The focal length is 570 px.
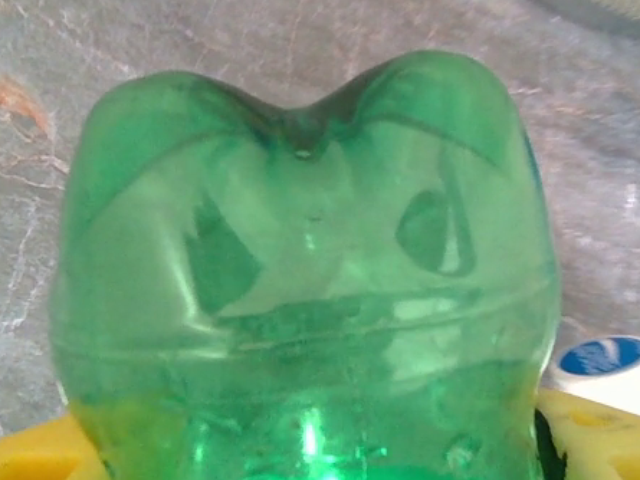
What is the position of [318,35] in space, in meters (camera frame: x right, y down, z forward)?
(0.000, -0.061, 0.167)

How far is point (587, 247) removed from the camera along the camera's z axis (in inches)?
7.59

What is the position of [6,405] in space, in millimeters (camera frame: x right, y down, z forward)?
(-77, 40, 144)

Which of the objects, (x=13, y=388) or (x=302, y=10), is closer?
(x=13, y=388)

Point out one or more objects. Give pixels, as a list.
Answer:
- green bottle [308,293]

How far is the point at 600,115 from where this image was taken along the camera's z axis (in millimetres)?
195

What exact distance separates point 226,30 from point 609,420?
135 millimetres

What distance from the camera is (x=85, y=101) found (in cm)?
15.0

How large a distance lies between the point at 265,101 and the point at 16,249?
0.247 ft

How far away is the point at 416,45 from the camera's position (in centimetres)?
17.5

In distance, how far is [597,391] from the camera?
0.146 metres

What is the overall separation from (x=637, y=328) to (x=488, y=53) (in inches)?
4.41

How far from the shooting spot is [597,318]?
0.194 m

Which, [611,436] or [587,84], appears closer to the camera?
[611,436]

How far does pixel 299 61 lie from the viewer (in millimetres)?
165

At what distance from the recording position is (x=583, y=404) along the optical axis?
8.2 centimetres

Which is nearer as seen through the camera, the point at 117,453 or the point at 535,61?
the point at 117,453

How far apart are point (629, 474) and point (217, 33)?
14.2 cm
